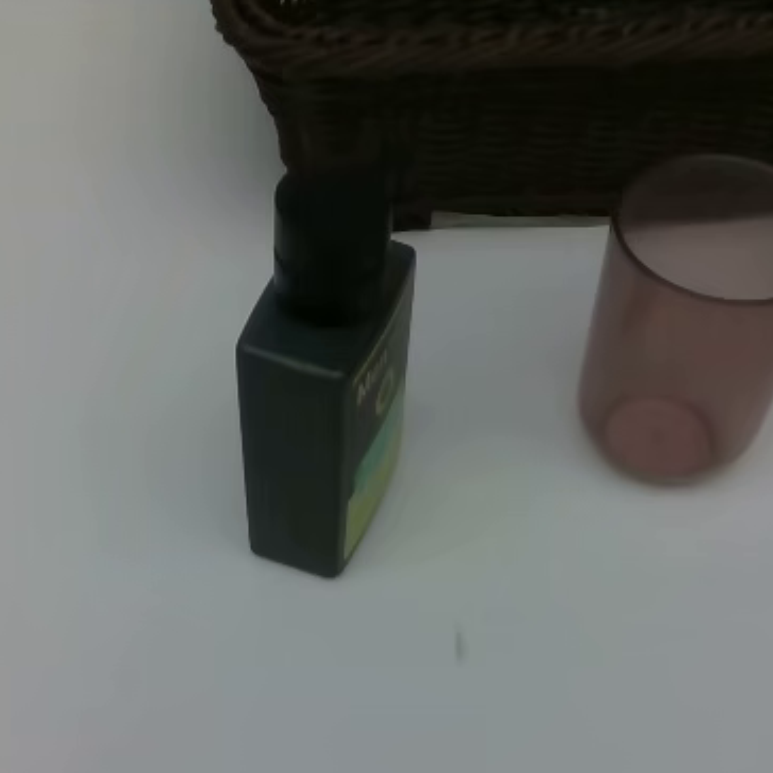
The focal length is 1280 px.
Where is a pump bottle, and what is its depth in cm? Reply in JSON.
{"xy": [328, 421], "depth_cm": 35.4}
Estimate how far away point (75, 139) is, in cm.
56.4
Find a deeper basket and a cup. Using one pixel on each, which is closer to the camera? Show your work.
Deeper basket: pixel (561, 92), depth: about 46.6 cm
Cup: pixel (706, 319), depth: about 37.8 cm
Compare the depths: 37.8 < 46.6
Answer: cup
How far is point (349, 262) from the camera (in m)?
0.334
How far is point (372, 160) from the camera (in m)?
0.495
